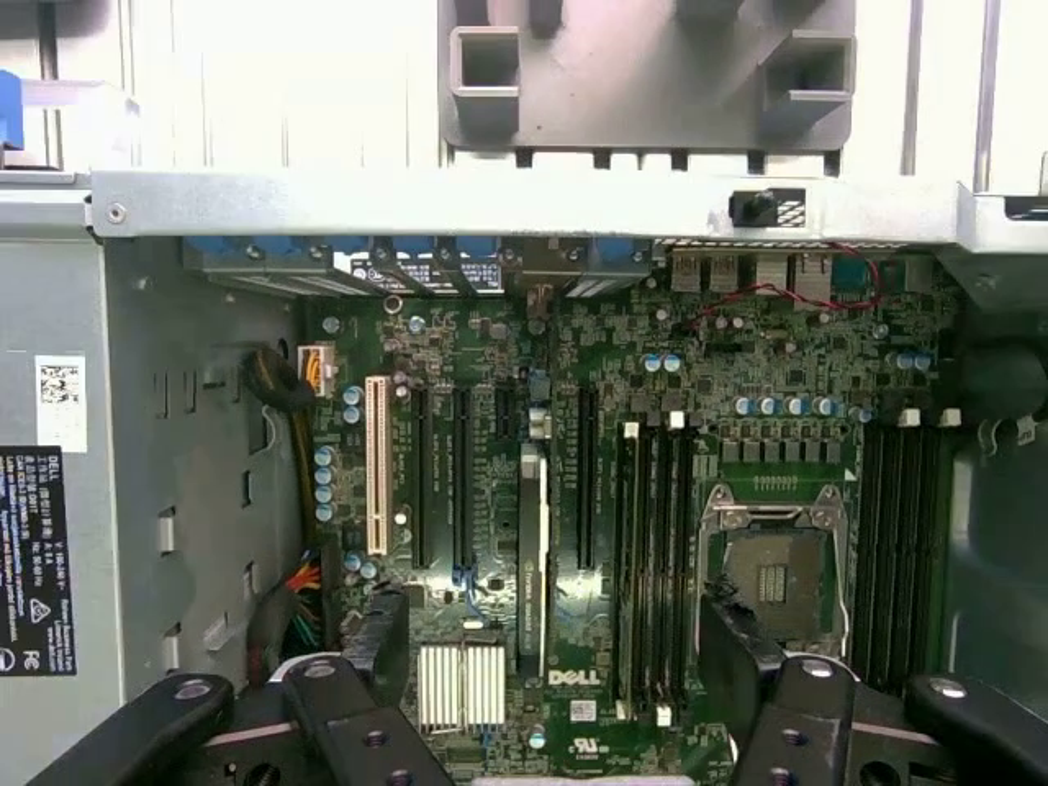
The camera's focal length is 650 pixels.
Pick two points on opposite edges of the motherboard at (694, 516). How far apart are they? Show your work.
Actual size ≈ 29.4 cm
Edge pixels: (317, 514), (905, 518)
Apparent size = √((905 - 317)² + (518 - 514)²) = 588 px
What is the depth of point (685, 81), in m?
0.322
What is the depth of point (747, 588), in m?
0.326
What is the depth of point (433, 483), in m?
0.320
